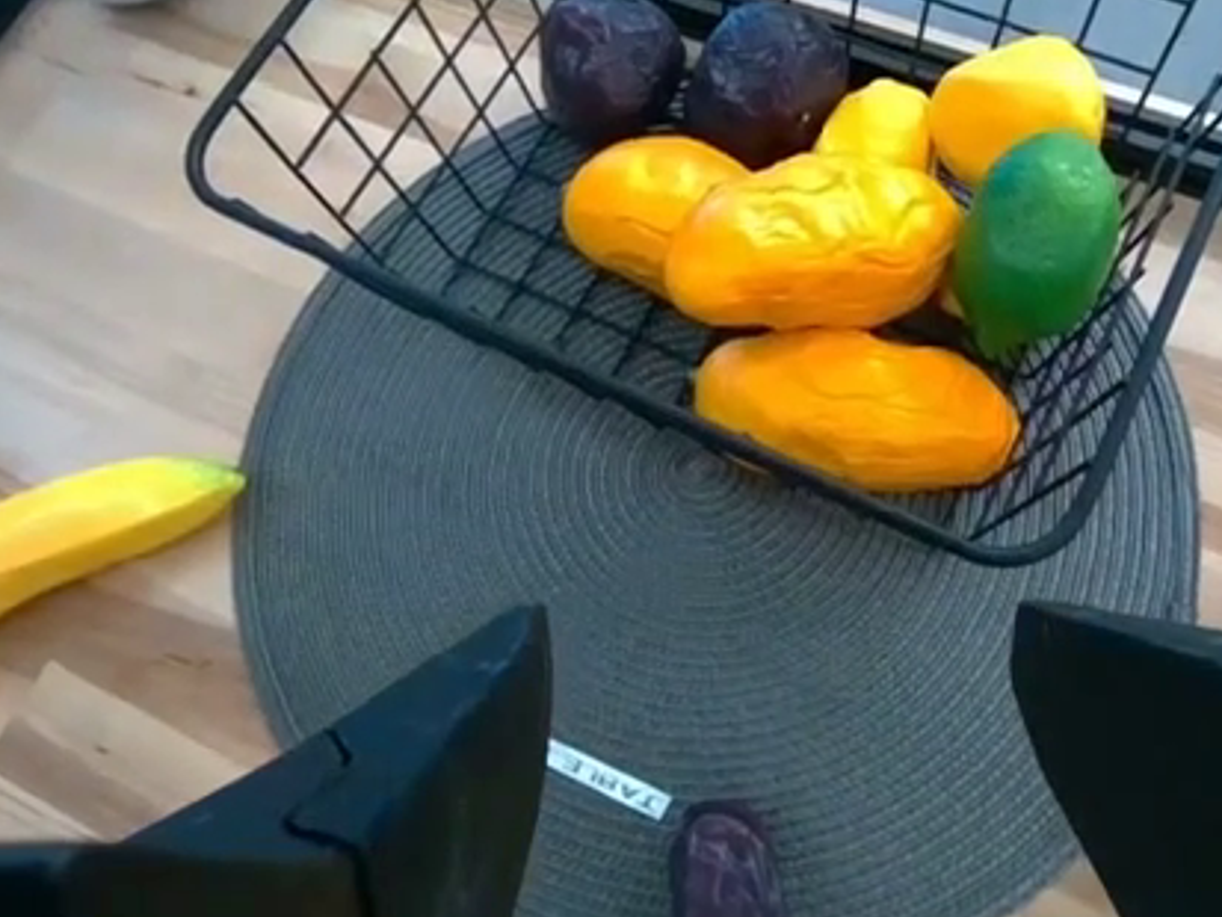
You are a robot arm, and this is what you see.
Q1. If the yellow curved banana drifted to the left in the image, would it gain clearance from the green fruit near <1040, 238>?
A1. yes

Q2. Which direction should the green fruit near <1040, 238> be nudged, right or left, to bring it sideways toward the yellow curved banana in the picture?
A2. left

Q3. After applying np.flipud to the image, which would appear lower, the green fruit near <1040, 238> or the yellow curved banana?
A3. the green fruit

